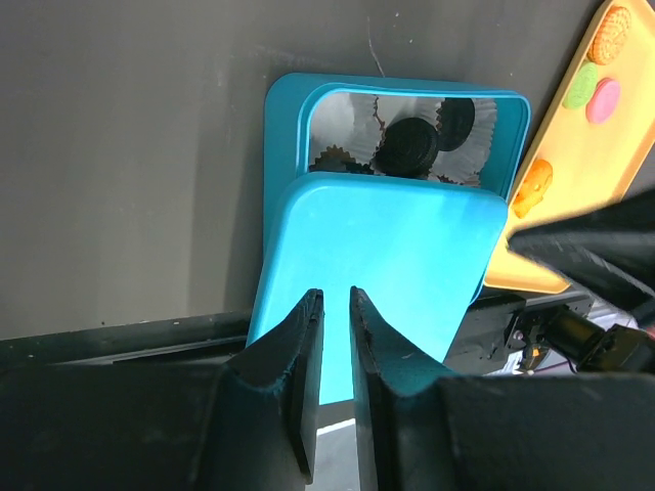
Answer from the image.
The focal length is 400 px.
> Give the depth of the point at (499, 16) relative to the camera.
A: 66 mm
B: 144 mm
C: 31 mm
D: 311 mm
D
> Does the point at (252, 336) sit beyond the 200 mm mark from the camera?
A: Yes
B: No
A
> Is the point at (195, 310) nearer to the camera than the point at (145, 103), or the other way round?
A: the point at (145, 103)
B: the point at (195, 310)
A
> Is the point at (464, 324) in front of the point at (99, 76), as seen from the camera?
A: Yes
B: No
B
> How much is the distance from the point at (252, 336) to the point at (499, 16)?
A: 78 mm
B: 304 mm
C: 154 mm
B
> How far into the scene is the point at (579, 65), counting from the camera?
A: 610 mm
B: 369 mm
B
